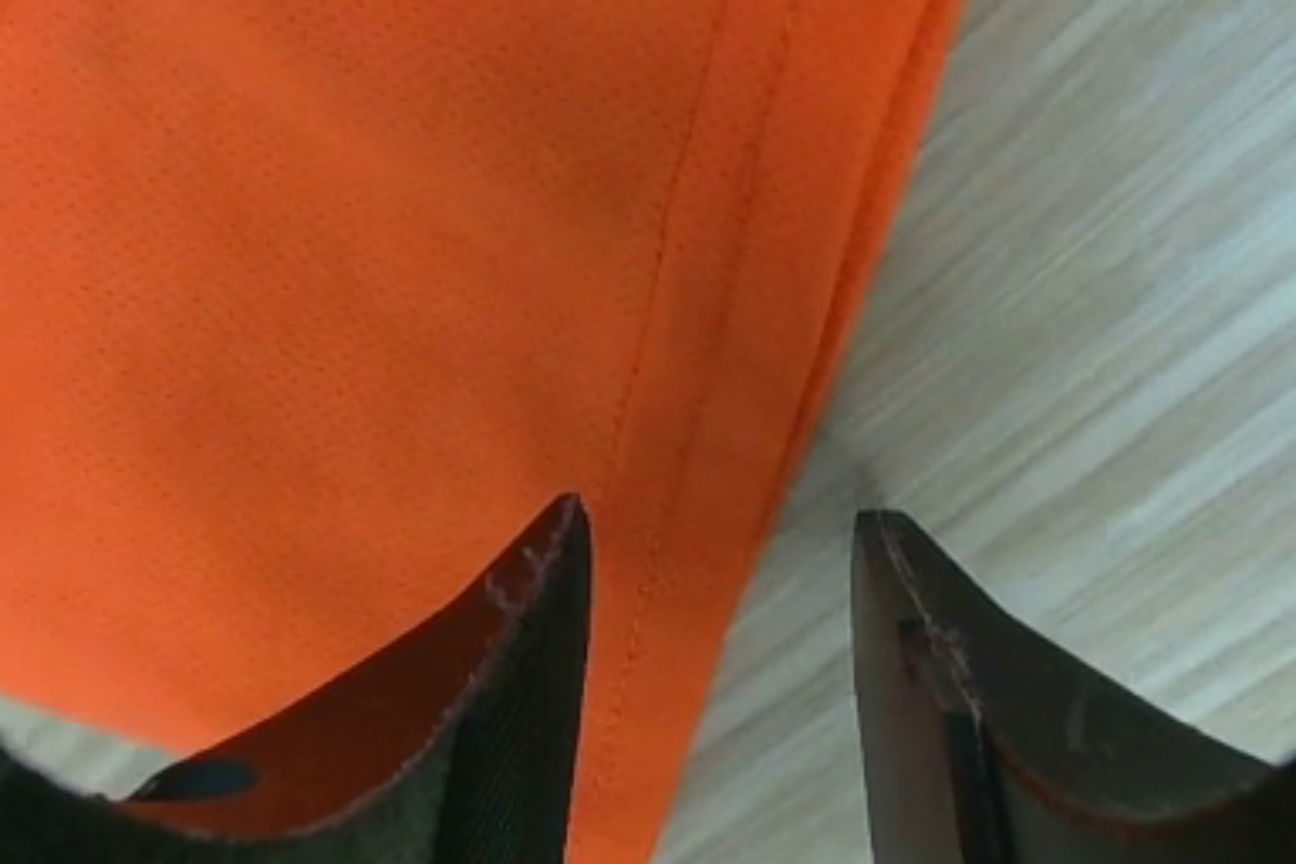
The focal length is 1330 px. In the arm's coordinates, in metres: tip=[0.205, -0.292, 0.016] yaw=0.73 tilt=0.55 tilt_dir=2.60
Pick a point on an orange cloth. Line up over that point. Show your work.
Orange cloth: at (308, 35)
Where the gripper would land: (737, 520)
Offset right in the picture ≈ -0.045 m
Offset up in the picture ≈ 0.054 m
Picture right, in the arm's axes = (cos(yaw), sin(yaw)) = (cos(0.73), sin(0.73)) = (0.745, 0.667)
Picture up, in the arm's axes = (-sin(yaw), cos(yaw)) = (-0.667, 0.745)
Move = offset right × picture right + offset up × picture up = -0.045 × (0.745, 0.667) + 0.054 × (-0.667, 0.745) = (-0.070, 0.010) m
Target = tip + move = (0.205, -0.292) + (-0.070, 0.010) = (0.135, -0.282) m
Length of the move = √((-0.070)² + 0.010²) = 0.071 m
Already lined up (within 0.02 m)? 0.071 ≥ 0.02, so no
